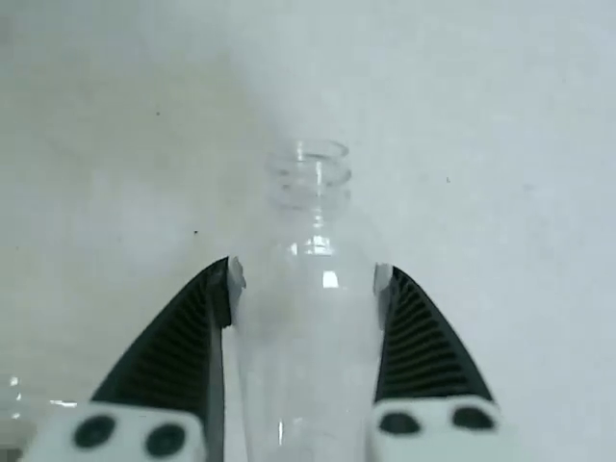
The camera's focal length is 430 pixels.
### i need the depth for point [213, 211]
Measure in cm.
I'd estimate 15.2 cm.

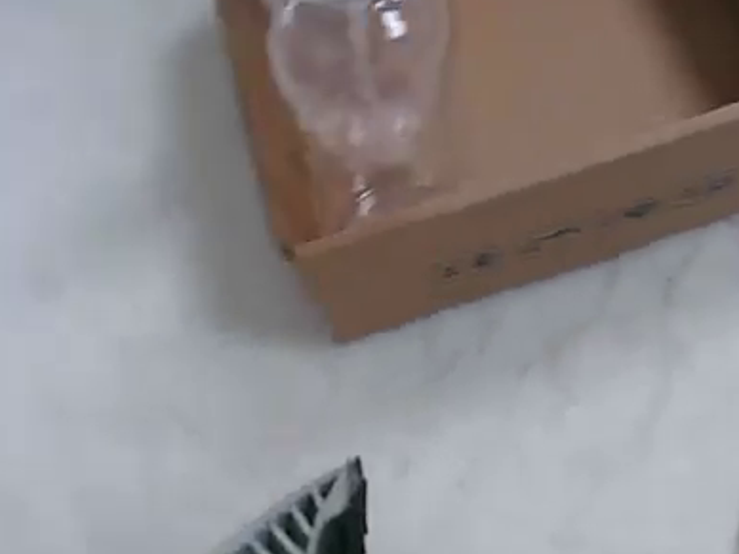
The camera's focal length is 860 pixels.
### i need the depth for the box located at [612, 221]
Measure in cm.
I'd estimate 23.0 cm.

